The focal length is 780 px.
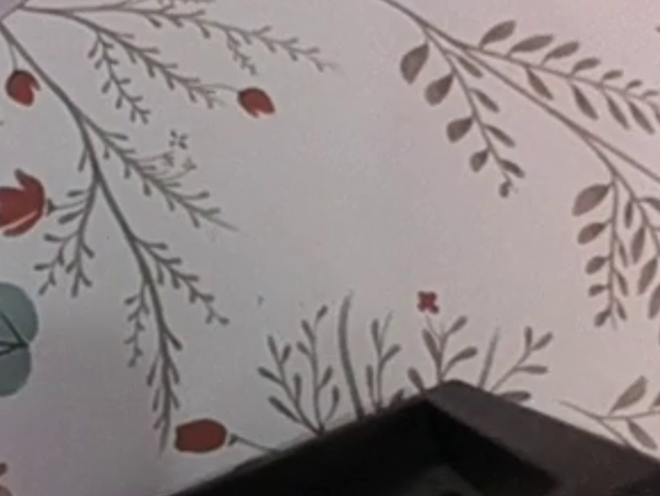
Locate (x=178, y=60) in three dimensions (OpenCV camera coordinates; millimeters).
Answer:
(-28, -36, 143)

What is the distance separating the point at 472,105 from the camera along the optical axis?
0.484 ft

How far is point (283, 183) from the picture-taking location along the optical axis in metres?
0.137

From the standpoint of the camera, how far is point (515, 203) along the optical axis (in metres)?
0.142

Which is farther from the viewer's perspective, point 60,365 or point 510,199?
point 510,199

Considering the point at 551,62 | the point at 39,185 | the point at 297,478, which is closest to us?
the point at 297,478

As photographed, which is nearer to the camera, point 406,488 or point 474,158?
point 406,488

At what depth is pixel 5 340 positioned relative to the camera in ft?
0.399

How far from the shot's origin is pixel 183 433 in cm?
12.1

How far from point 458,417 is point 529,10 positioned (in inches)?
3.91

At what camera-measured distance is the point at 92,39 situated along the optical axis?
142 millimetres

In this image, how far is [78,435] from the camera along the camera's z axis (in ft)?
0.388

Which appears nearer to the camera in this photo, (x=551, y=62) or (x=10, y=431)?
(x=10, y=431)

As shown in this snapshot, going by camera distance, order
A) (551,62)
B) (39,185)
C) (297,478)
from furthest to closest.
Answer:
(551,62) > (39,185) > (297,478)

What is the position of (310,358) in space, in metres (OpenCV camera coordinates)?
(-0.003, 0.018, 0.128)

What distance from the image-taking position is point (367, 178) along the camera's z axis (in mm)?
139

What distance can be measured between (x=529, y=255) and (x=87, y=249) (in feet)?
0.257

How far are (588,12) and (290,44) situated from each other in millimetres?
67

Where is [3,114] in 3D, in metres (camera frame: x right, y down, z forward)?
(-0.060, -0.026, 0.135)

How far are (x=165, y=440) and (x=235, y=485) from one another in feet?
0.064

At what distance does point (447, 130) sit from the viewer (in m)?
0.145

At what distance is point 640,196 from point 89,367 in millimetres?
108

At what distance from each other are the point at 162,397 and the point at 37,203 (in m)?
0.041
